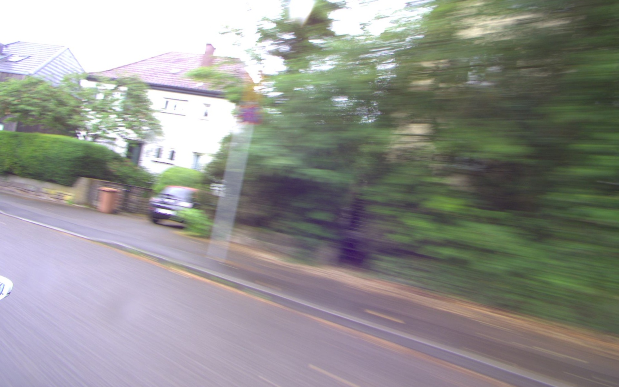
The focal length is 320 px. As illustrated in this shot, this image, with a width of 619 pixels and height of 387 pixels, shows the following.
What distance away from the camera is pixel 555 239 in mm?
6486

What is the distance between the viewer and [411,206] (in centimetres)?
725

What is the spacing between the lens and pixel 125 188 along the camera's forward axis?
14951 mm

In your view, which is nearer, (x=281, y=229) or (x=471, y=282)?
(x=471, y=282)

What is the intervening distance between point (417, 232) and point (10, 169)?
55.9 feet

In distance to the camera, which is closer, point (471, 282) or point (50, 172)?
point (471, 282)

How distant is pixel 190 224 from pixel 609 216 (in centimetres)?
888

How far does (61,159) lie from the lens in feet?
40.0

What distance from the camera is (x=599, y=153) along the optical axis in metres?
4.75

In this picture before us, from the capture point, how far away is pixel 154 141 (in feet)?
53.8

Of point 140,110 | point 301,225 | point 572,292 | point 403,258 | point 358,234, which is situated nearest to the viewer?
point 572,292

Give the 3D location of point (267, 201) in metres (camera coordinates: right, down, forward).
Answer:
(-1.15, -0.02, 8.38)

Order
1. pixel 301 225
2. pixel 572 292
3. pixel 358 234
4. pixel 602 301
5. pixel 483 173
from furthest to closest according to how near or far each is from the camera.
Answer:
pixel 358 234, pixel 483 173, pixel 301 225, pixel 572 292, pixel 602 301

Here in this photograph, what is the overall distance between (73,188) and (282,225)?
32.8 feet

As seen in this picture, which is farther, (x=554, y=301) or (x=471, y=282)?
(x=471, y=282)

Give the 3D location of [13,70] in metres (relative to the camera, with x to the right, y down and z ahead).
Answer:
(-23.22, -9.88, 24.85)

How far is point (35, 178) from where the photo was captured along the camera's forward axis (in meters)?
13.7

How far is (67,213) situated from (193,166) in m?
8.59

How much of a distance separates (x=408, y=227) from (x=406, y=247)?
0.44 m

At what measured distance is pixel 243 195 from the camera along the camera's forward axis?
379 inches

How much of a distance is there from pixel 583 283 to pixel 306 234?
17.3 feet

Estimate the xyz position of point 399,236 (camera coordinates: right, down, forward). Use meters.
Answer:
(1.83, 0.68, 6.57)

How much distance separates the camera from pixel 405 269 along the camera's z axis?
675 centimetres
